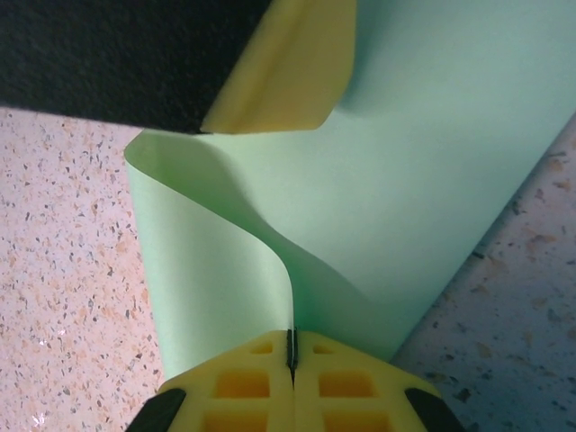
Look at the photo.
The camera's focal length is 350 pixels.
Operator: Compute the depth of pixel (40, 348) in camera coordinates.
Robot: About 6.0 inches
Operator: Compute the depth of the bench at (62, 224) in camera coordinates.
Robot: About 5.7 inches
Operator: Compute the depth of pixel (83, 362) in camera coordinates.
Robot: About 5.5 inches
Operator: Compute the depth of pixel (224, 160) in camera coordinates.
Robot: About 4.1 inches
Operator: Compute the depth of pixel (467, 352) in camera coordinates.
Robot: About 3.1 inches
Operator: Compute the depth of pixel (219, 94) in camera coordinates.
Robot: About 1.9 inches
